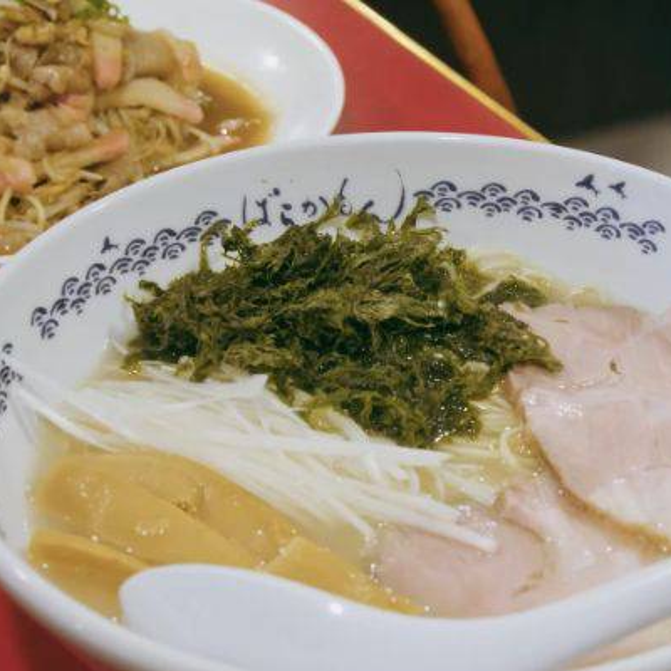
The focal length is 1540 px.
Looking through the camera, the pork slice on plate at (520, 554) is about 33.1 cm away.
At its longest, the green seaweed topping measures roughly 10.1 cm.
